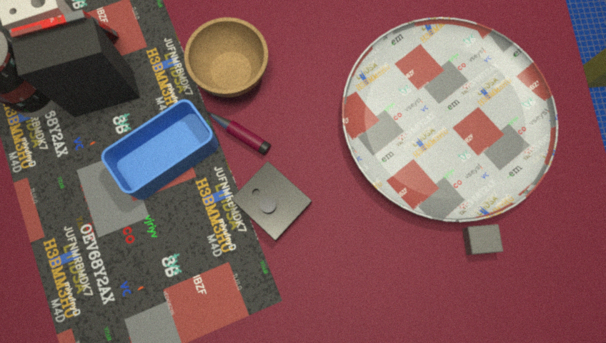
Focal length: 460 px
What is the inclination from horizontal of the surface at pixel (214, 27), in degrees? 81°
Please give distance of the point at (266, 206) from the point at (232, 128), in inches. 4.2in
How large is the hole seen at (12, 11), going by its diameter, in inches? 0.3in
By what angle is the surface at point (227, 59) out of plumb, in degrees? 90°
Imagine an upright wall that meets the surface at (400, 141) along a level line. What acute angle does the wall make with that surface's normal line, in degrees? 0°
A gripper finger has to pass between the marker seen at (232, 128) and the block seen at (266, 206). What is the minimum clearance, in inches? 0.4in
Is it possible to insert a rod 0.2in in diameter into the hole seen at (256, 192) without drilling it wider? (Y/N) Y
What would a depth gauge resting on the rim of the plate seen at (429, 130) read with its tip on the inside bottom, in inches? 0.7in
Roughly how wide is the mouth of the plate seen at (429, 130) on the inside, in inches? 9.8in
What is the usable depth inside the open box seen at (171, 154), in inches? 1.5in
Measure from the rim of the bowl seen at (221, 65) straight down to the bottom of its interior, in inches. 1.6in
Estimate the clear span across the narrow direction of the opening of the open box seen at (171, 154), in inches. 2.1in
